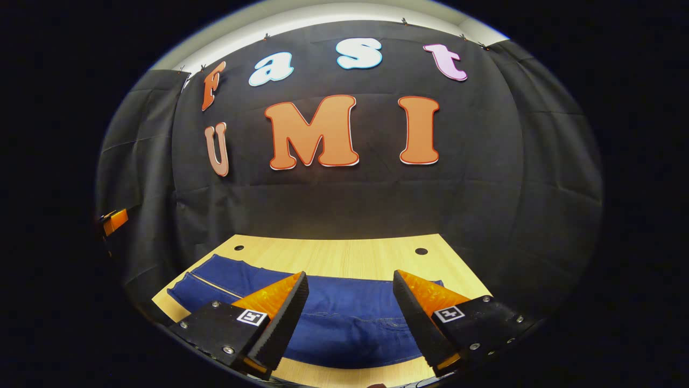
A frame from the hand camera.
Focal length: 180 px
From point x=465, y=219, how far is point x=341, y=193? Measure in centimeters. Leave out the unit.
53.9
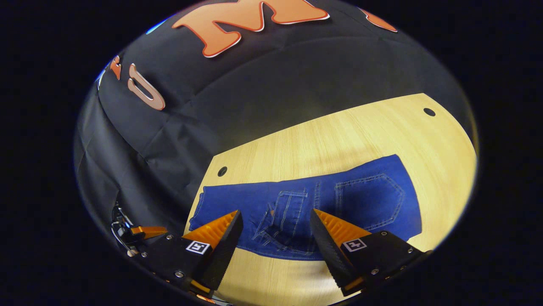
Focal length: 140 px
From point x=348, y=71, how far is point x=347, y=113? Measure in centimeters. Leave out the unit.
16.9
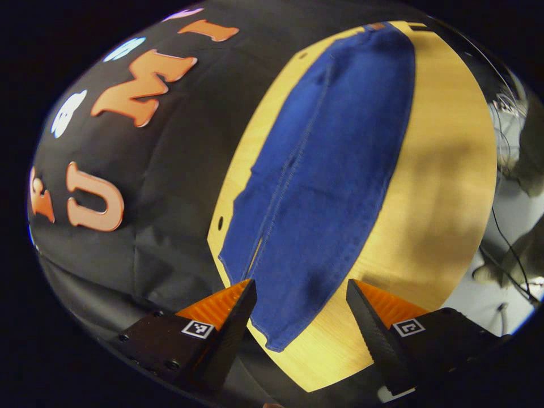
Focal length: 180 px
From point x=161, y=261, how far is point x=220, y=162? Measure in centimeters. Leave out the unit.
61.7
